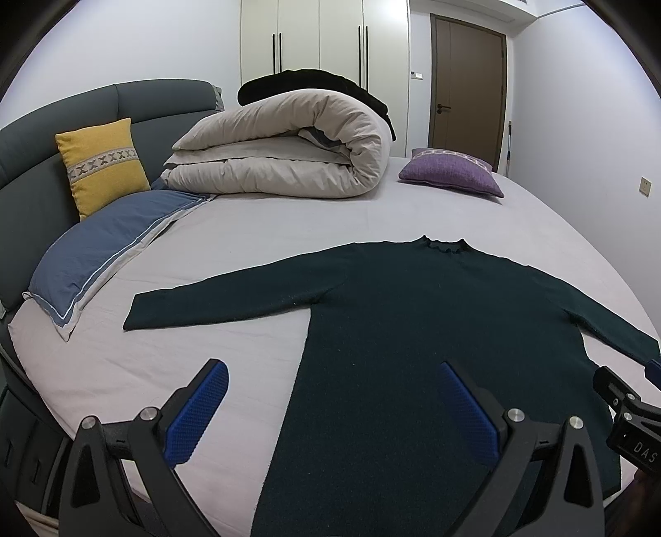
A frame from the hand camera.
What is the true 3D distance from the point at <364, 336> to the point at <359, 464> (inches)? 6.8 inches
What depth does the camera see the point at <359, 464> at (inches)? 7.9 inches
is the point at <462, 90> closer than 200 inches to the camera yes
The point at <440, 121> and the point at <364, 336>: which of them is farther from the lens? the point at <440, 121>
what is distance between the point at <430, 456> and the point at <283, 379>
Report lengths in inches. 7.6 inches
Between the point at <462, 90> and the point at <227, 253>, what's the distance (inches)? 131.3 inches
